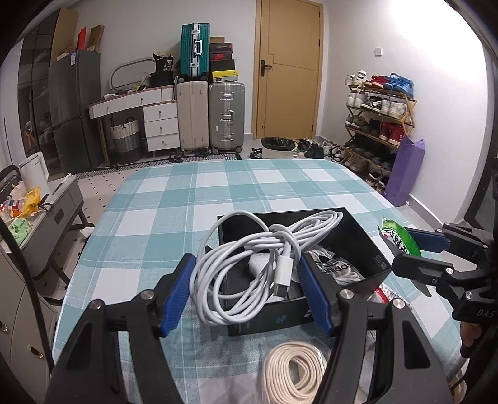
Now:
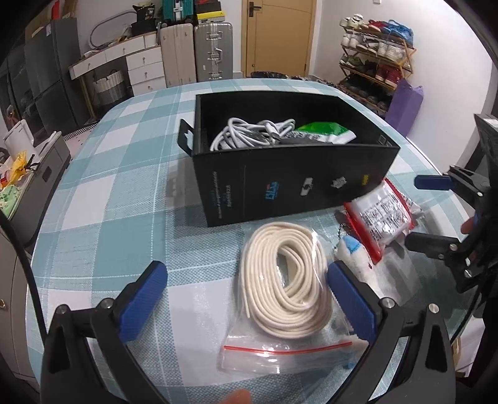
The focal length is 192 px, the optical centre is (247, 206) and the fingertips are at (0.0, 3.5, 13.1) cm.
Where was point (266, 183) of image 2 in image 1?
[277, 317]
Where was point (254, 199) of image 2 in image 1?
[267, 323]
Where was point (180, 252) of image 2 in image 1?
[207, 354]
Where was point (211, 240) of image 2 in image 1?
[231, 346]
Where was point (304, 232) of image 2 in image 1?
[311, 349]
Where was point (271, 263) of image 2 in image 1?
[285, 371]
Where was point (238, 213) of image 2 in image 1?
[254, 329]
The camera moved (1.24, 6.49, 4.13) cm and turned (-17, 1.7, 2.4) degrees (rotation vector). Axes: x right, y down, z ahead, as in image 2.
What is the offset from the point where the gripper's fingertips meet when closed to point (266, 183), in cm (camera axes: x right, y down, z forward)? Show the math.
Match in image 1: (277, 317)
Lens distortion: too large to triangulate
Depth ≈ 13.0 cm
Right of the camera = (x − centre x) × depth / focal length = (266 − 247) × 13.0 / 192 = 1.3 cm
Down from the camera = (y − centre y) × depth / focal length = (183 − 206) × 13.0 / 192 = -1.6 cm
From the fingertips = (right, down, depth) − fingertips = (1.3, -1.6, 13.0) − (0.0, 3.5, 13.1) = (1.3, -5.1, -0.1) cm
If I closed now, would that point be between the fingertips? no
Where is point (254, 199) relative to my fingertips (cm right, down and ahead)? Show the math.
Match in image 1: (267, 323)
Lens distortion: too large to triangulate
Depth ≈ 14.0 cm
Right of the camera = (x − centre x) × depth / focal length = (254 − 247) × 14.0 / 192 = 0.5 cm
Down from the camera = (y − centre y) × depth / focal length = (199 − 206) × 14.0 / 192 = -0.5 cm
From the fingertips = (right, down, depth) − fingertips = (0.5, -0.5, 14.0) − (0.0, 3.5, 13.1) = (0.5, -4.0, 0.9) cm
If I closed now, would that point be between the fingertips? no
